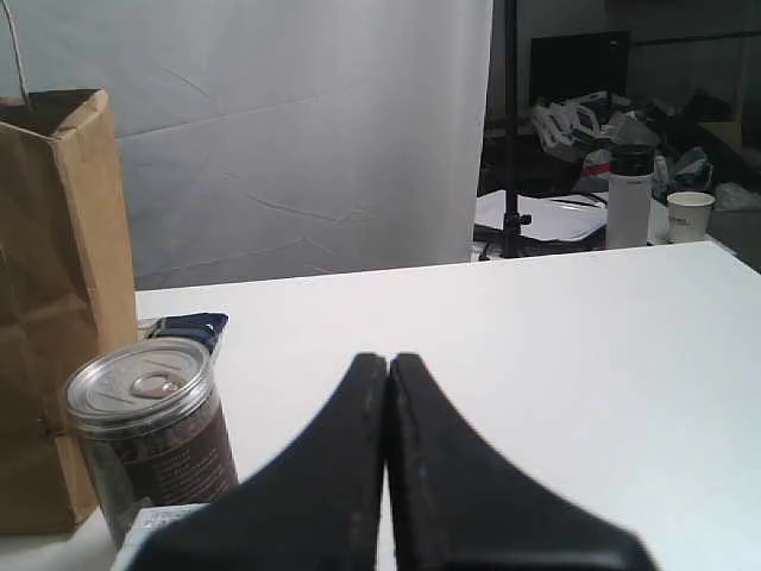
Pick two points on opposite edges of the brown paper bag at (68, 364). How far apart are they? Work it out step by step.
Physical size ≈ 31.2 cm
Endpoints: (68, 91), (68, 533)
Size in the image = 533 − 91 = 442 px
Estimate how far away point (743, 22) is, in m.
2.86
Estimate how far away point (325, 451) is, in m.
0.08
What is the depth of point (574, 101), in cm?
326.7
